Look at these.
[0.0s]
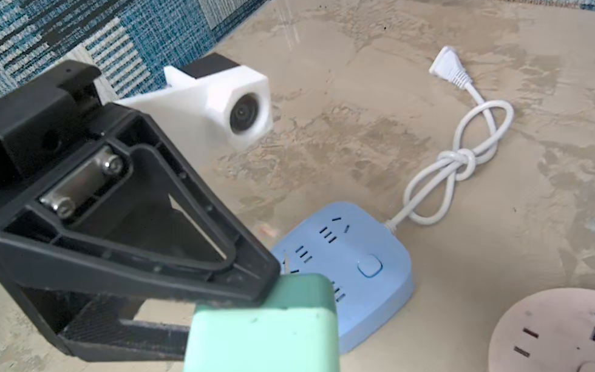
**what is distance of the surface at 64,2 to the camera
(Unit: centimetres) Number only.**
57.3

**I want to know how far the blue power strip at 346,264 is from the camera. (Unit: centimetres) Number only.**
31.5

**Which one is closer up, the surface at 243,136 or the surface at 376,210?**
surface at 243,136

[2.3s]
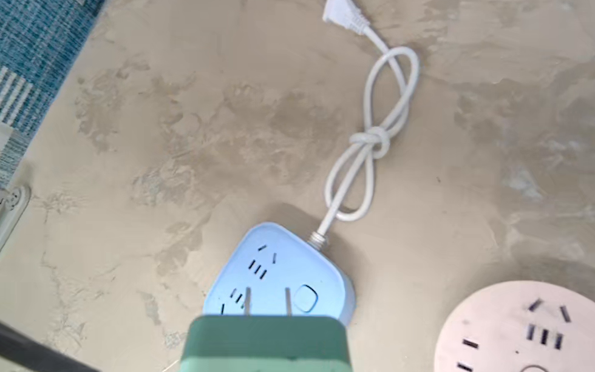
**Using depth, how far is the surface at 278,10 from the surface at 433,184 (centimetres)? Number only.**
24.2

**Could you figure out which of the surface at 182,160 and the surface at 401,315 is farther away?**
surface at 182,160

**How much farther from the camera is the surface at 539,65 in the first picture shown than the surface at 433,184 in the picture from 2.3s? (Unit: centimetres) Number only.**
12.1

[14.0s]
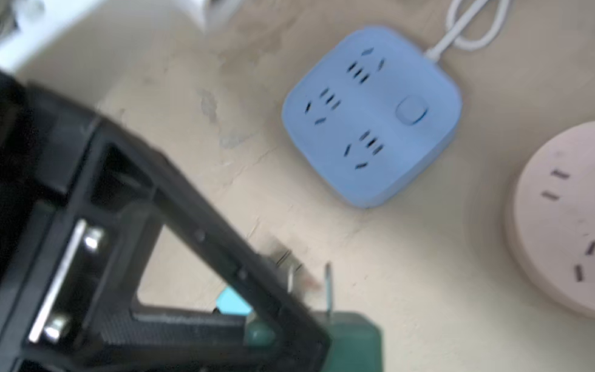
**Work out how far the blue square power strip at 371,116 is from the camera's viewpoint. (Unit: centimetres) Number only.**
27.6

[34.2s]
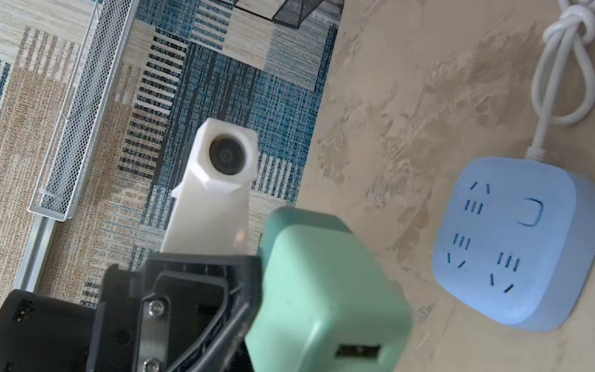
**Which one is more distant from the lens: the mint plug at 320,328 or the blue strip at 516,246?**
blue strip

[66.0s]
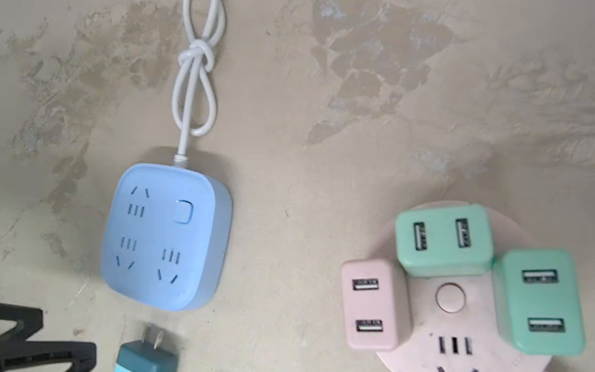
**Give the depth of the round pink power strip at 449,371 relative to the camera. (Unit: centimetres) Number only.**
22.4

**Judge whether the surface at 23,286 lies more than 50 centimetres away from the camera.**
nope

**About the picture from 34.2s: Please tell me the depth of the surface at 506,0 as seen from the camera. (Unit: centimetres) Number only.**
38.1

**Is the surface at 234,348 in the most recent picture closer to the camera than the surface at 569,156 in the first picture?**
yep

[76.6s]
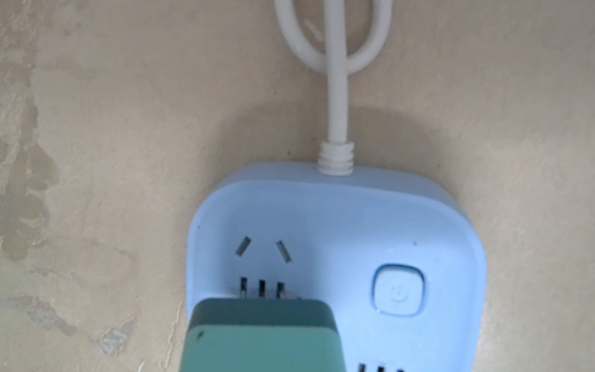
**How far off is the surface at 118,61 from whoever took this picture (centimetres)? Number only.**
15.6

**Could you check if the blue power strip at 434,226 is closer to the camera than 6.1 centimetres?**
nope

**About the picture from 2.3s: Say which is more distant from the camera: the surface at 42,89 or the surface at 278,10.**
surface at 42,89

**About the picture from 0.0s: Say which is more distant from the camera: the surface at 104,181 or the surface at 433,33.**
surface at 433,33

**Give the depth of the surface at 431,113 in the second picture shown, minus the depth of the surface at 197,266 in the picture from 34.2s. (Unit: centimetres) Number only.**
17.4

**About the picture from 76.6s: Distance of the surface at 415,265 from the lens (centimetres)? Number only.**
12.9

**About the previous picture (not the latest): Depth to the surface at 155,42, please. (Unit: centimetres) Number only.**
37.8

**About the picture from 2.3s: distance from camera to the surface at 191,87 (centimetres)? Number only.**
44.8

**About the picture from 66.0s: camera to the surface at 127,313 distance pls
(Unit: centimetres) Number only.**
33.5

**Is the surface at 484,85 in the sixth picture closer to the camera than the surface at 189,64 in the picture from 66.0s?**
yep

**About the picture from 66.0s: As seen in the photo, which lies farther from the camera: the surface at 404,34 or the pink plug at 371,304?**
surface at 404,34

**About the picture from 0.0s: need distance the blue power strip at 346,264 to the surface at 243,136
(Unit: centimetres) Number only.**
14.3

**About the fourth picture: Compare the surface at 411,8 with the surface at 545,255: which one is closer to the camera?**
surface at 545,255

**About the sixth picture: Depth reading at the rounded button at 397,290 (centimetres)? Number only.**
13.0

